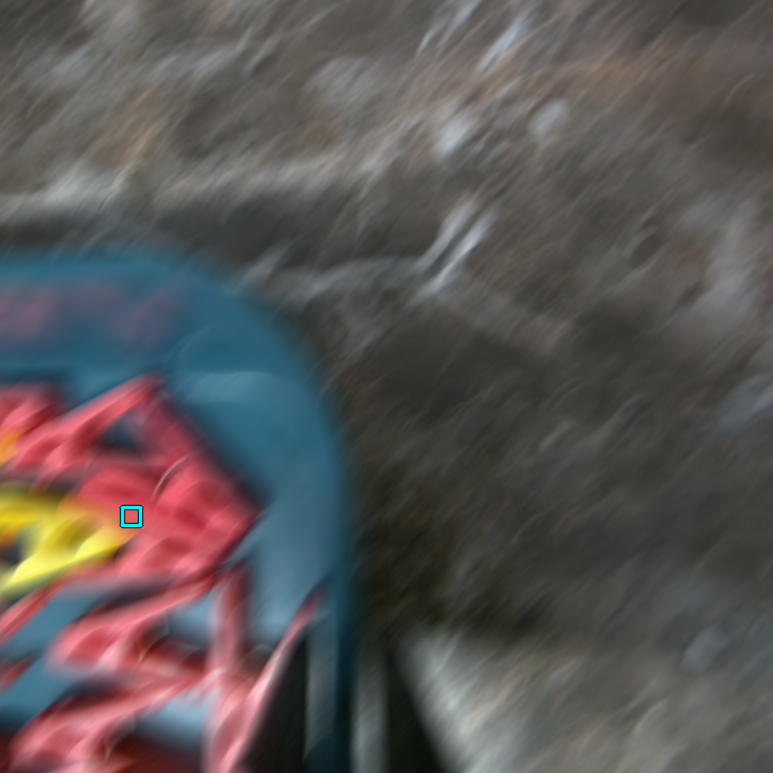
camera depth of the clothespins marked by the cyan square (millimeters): 136
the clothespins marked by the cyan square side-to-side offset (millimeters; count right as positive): -67
